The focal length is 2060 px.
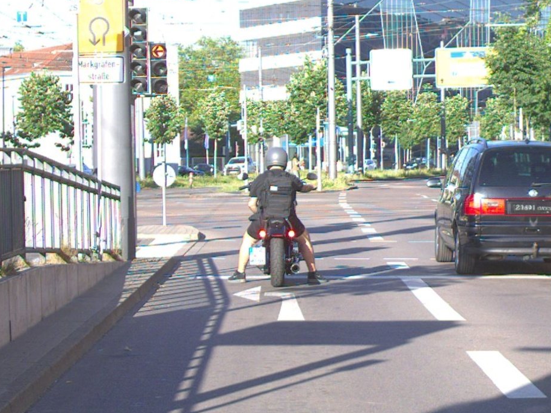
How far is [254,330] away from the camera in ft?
59.7

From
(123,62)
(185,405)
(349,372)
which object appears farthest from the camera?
(123,62)

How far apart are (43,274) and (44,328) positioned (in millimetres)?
704

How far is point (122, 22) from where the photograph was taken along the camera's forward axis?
23.9m

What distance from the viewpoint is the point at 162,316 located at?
1973cm

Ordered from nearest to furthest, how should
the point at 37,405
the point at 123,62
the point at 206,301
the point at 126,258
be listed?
the point at 37,405
the point at 206,301
the point at 123,62
the point at 126,258

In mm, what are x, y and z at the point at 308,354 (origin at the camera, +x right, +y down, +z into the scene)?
(253, 1139, 15953)

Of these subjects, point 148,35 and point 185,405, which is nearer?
point 185,405

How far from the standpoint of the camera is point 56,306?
16869 mm

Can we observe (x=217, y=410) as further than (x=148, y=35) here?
No

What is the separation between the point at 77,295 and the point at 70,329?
1871mm

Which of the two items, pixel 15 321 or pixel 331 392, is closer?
pixel 331 392

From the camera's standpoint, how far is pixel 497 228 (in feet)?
82.6

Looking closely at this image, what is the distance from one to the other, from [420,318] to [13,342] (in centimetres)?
586

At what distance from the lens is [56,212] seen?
59.8ft

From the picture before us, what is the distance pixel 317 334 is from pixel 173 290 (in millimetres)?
5917

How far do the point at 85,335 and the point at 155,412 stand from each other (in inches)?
150

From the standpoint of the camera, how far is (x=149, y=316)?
19738mm

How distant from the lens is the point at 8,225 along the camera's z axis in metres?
15.3

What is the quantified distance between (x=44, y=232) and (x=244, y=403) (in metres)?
4.97

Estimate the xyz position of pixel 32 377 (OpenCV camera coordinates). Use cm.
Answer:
(-155, 109, 1324)

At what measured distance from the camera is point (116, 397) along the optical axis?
517 inches

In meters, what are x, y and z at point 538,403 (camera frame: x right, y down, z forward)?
(1.65, 1.22, 12.90)
